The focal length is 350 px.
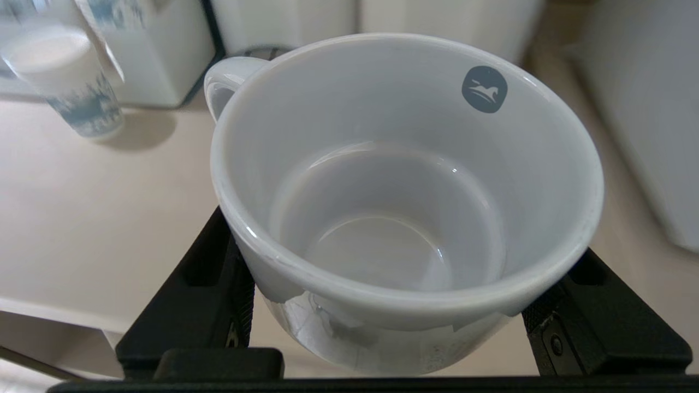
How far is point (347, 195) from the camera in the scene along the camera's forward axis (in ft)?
0.45

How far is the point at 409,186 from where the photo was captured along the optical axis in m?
0.14

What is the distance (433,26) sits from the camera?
14.47 inches

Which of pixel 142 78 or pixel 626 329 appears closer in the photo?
pixel 626 329

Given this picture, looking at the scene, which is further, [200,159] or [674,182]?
[200,159]

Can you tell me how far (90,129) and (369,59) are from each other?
0.42 metres

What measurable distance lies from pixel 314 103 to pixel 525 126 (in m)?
0.06

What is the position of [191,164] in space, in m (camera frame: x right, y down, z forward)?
(-0.178, -0.035, 0.399)

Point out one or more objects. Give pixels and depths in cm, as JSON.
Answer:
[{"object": "cup", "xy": [407, 185], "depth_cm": 13.8}]

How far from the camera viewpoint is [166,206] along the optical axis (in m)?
0.36

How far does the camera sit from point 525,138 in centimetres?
10.4

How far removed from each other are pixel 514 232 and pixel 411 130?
0.05 meters

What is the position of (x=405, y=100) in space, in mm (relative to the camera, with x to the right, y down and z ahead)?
(19, -33, 123)

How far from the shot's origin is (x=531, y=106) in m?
0.10

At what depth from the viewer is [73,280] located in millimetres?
307

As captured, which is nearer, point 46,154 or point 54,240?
point 54,240

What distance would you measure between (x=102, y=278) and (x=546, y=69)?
565 mm

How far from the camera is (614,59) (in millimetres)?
394
